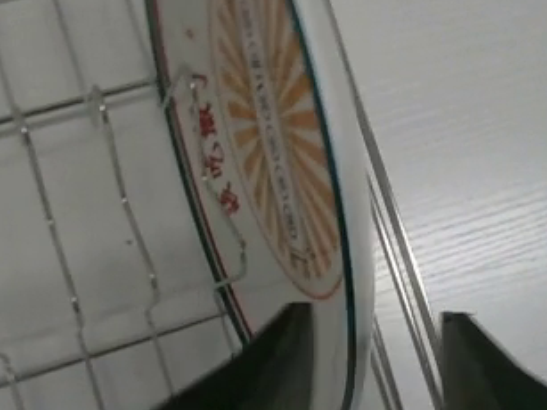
Can you tell me which is farther away, the spot at 244,382 or the spot at 193,271?
[A] the spot at 193,271
[B] the spot at 244,382
=> [A]
I'm trying to figure out if the spot at 154,47 or the upright plate at 257,129 is closer to the camera. Which?
[A] the upright plate at 257,129
[B] the spot at 154,47
=> [A]
